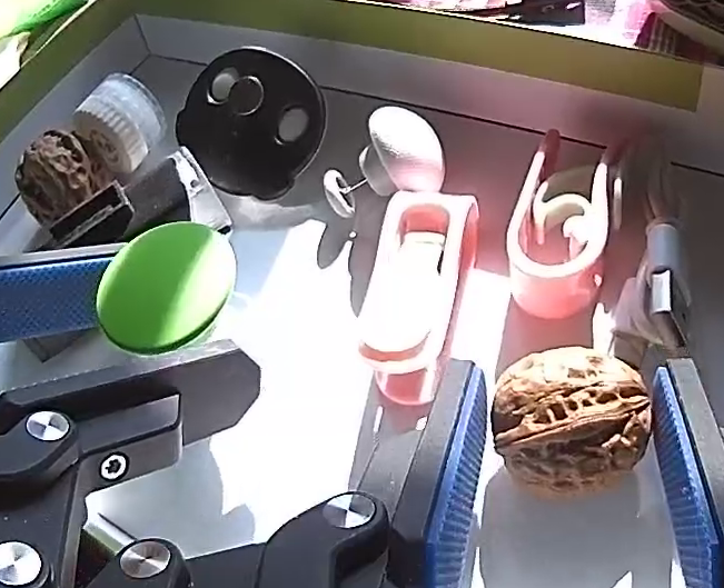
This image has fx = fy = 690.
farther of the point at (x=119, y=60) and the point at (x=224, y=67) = the point at (x=119, y=60)
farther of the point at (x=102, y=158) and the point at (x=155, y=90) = the point at (x=155, y=90)
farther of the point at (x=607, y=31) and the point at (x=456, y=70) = the point at (x=607, y=31)
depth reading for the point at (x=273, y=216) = 187 millimeters
